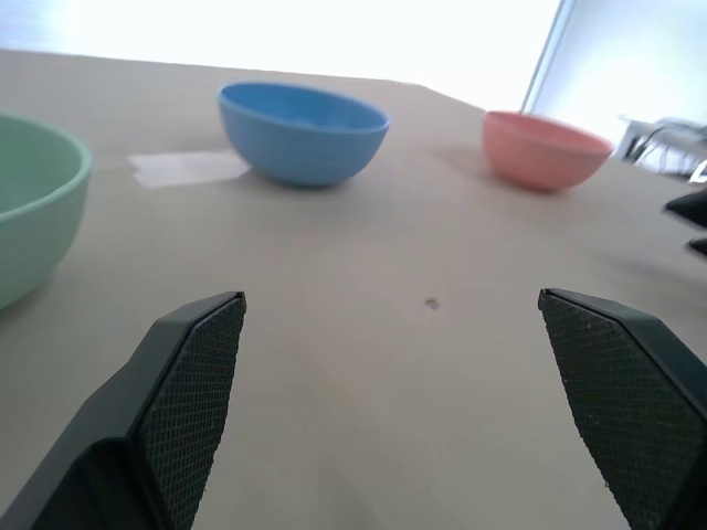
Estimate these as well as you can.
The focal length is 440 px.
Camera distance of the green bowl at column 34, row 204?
About 14.3 centimeters
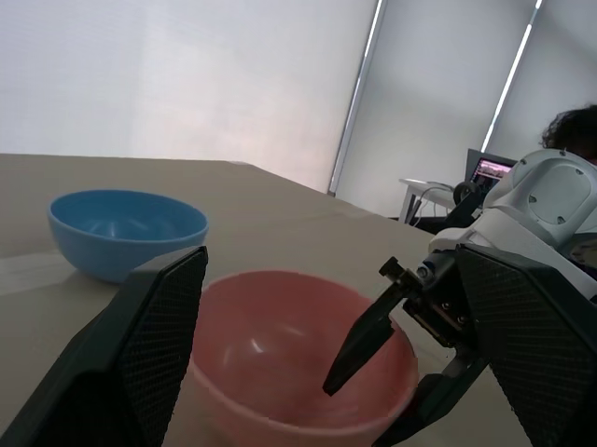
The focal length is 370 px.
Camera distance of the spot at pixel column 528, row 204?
About 19.5 centimeters
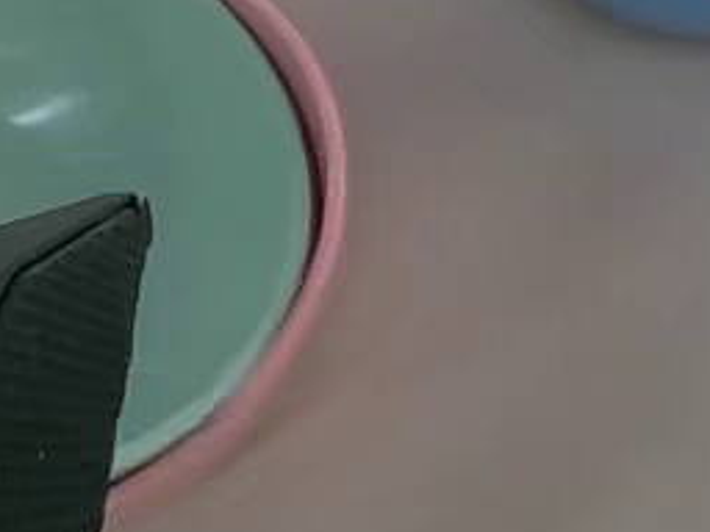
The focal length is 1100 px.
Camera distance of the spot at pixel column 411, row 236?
About 25.4 centimeters
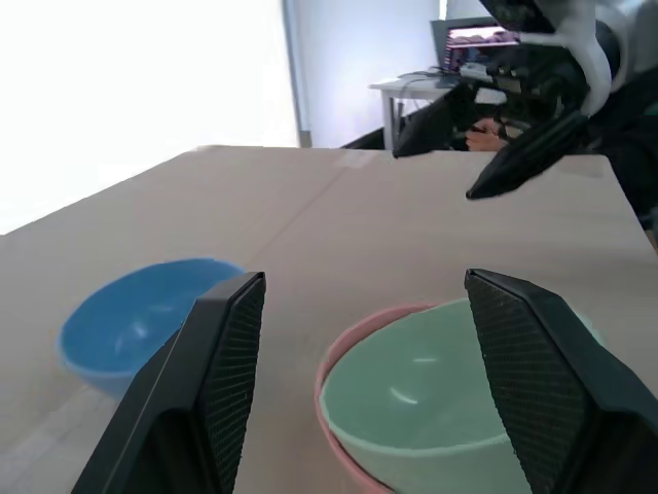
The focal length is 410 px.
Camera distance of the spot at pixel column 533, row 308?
About 7.2 centimeters
